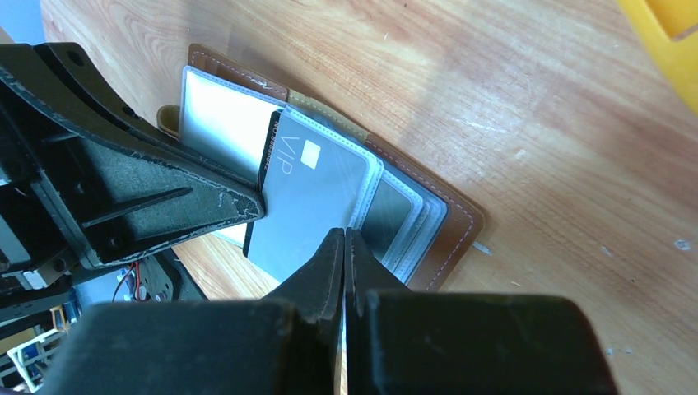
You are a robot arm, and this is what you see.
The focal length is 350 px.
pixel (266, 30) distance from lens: 17.1 centimetres
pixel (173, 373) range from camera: 3.0 centimetres
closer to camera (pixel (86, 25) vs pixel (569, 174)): pixel (569, 174)
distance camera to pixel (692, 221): 8.9 centimetres
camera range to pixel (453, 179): 12.8 centimetres
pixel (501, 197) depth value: 11.8 centimetres
